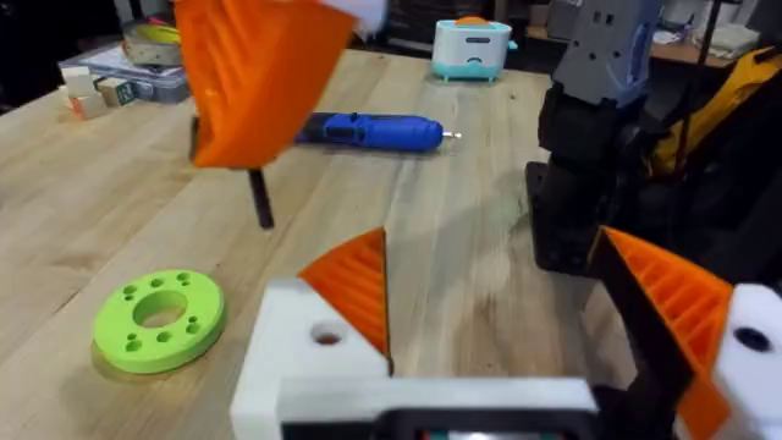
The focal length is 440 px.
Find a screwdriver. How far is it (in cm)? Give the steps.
Position in the image: (384, 132)
Edge pixels: (378, 148), (380, 115)
Span in pixels = √((380 − 378)² + (148 − 115)²) = 33 px
True span ≈ 4.1 cm
Depth = focal length × true span ÷ span in pixels = 440 × 4.1 ÷ 33 = 54.7 cm
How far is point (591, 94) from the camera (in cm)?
37.7
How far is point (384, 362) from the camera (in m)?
0.114
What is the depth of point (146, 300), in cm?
34.0
